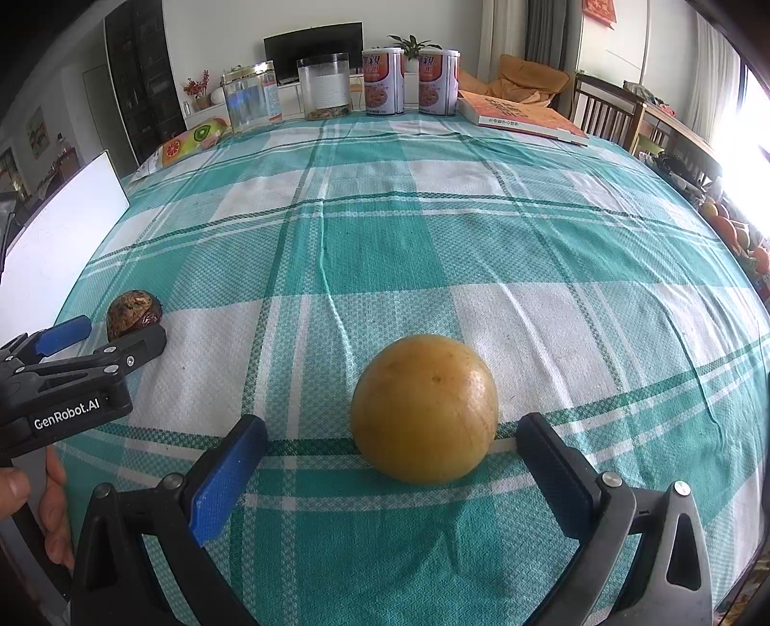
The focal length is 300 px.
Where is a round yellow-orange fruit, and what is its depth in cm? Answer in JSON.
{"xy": [424, 408], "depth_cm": 7.2}
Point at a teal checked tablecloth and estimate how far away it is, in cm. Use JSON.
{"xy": [433, 250], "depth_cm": 17.1}
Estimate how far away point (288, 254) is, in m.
0.170
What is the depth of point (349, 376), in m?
0.123
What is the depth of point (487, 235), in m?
0.182
